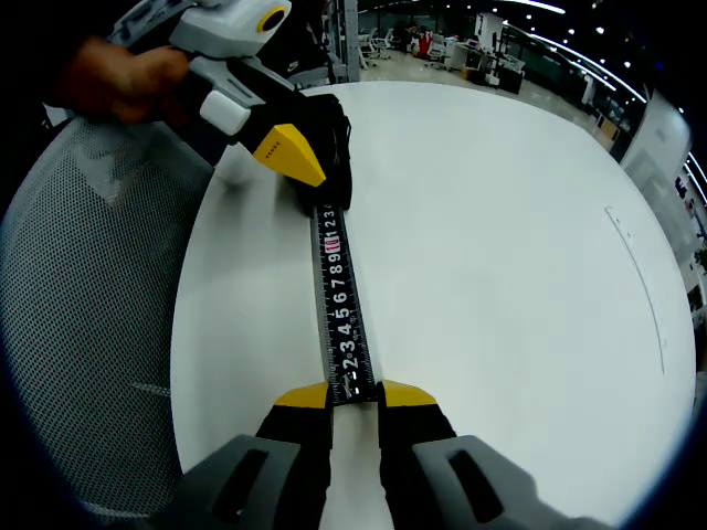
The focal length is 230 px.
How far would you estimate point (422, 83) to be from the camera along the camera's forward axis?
40.3cm

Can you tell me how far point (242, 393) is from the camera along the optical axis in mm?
124

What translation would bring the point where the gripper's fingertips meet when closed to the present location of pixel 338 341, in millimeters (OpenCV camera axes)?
(-14, -24, 0)

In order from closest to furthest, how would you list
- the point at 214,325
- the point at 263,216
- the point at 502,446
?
the point at 502,446 → the point at 214,325 → the point at 263,216

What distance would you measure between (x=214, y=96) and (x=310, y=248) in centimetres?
13.3

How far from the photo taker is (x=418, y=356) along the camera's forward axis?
13.4 cm

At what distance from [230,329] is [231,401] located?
5.1cm

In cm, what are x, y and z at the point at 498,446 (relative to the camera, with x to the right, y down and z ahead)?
(9.2, 11.3, 9.8)

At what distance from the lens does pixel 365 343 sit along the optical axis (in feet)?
0.410

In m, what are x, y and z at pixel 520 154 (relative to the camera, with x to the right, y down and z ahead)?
(0.245, -0.178, 0.250)

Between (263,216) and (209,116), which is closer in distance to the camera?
(209,116)

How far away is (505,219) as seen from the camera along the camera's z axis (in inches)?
7.30

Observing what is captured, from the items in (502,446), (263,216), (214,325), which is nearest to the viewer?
(502,446)

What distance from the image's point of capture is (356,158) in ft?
0.758

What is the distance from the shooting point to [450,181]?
210 millimetres

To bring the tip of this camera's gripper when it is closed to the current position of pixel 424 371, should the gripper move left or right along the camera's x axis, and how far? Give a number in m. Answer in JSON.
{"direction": "right", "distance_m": 0.038}

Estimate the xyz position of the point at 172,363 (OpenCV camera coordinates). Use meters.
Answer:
(-0.144, 0.071, 0.131)

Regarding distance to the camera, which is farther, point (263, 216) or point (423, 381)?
point (263, 216)

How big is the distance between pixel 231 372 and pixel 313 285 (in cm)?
8.5

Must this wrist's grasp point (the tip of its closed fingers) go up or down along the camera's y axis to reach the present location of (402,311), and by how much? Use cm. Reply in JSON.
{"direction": "up", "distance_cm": 3.7}

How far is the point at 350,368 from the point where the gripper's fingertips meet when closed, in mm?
15

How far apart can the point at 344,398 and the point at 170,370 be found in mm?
142

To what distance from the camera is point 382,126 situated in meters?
0.270

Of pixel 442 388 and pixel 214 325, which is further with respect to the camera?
pixel 214 325

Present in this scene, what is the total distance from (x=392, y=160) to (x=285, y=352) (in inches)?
8.29

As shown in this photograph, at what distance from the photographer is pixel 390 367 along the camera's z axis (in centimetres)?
13.2

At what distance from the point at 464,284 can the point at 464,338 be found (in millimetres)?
40
